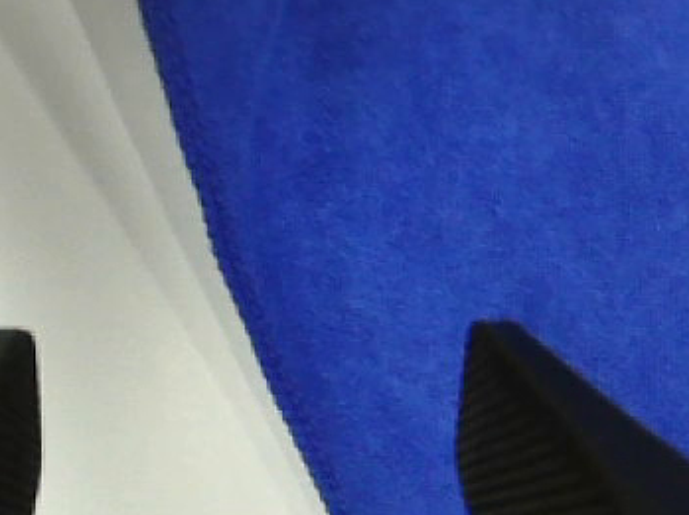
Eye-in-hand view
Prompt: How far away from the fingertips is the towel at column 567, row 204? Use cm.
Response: Approximately 10.8 centimetres.

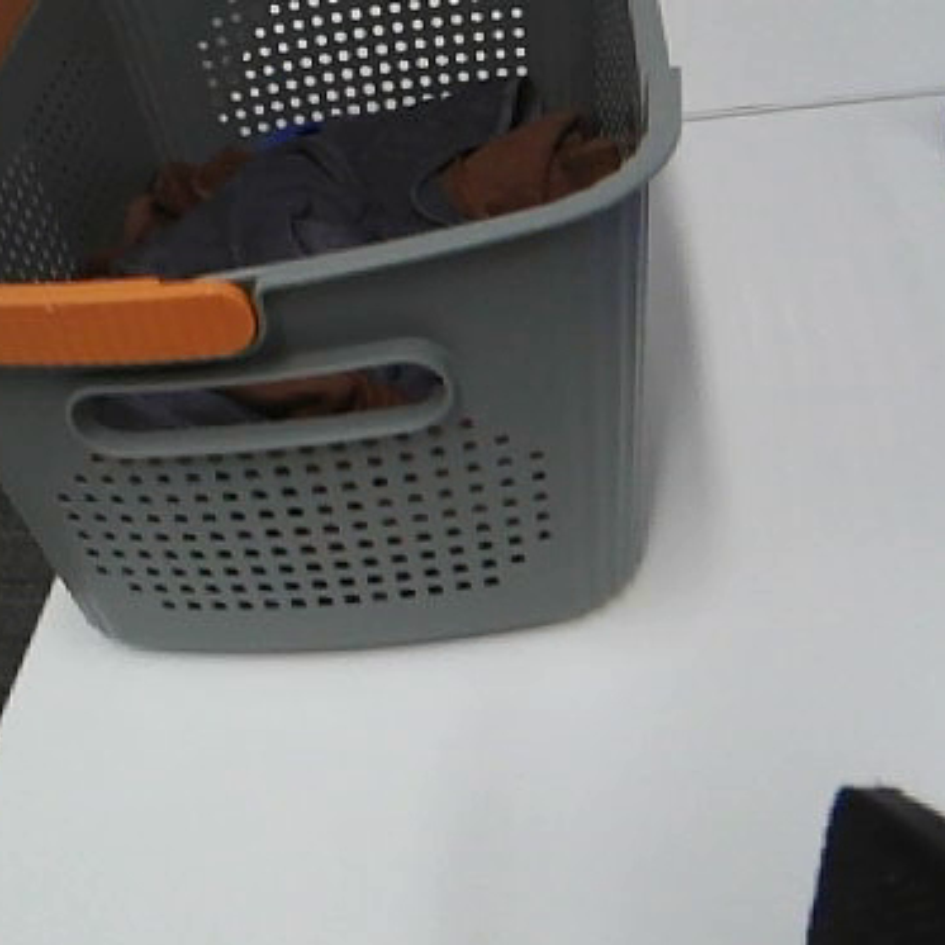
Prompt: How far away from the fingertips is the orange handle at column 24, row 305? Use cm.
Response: Approximately 26.4 centimetres.

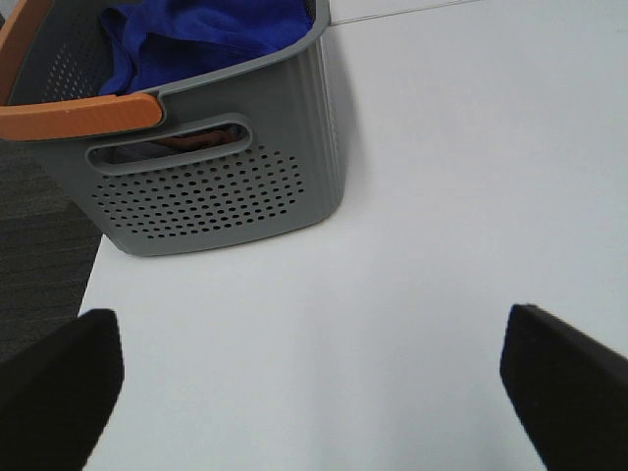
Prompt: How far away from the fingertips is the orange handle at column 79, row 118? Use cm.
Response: Approximately 25.9 centimetres.

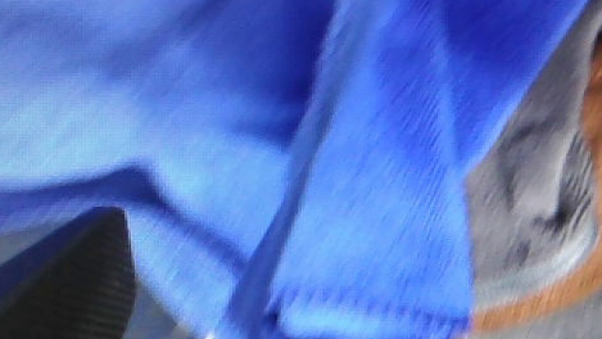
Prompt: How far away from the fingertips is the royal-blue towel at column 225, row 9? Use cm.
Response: Approximately 7.3 centimetres.

